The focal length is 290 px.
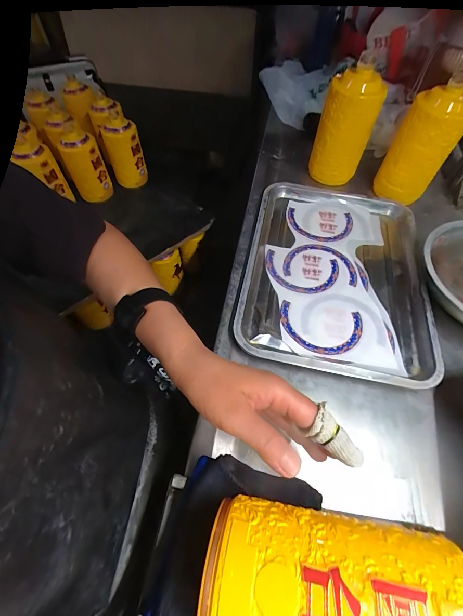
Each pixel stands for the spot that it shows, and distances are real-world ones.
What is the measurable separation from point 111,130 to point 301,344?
2.310 ft

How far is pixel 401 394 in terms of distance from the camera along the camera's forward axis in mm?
363

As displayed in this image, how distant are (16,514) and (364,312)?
42.2cm

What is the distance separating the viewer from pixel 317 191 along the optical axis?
561mm

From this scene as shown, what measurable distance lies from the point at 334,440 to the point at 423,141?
490 millimetres

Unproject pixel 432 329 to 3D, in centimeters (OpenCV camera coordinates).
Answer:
(26.9, 2.8, 39.4)

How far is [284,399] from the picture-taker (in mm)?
237

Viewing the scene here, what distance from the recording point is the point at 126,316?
0.962ft

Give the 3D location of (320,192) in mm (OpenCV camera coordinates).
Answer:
(170, -219, 559)

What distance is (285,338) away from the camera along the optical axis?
39.2 cm

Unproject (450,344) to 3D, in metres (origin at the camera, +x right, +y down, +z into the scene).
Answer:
(0.296, 0.050, 0.397)

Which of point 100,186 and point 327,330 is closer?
point 327,330

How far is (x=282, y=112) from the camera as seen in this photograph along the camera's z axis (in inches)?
27.69

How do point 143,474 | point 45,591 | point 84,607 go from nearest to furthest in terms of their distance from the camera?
point 45,591, point 84,607, point 143,474

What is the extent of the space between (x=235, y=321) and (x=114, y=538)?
0.814 feet

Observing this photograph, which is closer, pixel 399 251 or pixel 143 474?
pixel 143 474

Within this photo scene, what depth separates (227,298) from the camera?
0.423 meters

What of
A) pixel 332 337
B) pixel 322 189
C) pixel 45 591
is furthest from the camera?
pixel 322 189

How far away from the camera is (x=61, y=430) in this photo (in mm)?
168

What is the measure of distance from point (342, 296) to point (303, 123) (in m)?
0.492

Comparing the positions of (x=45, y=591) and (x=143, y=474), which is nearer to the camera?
(x=45, y=591)

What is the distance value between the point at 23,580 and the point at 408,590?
22.5 centimetres

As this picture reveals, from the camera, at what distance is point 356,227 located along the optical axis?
53.6cm
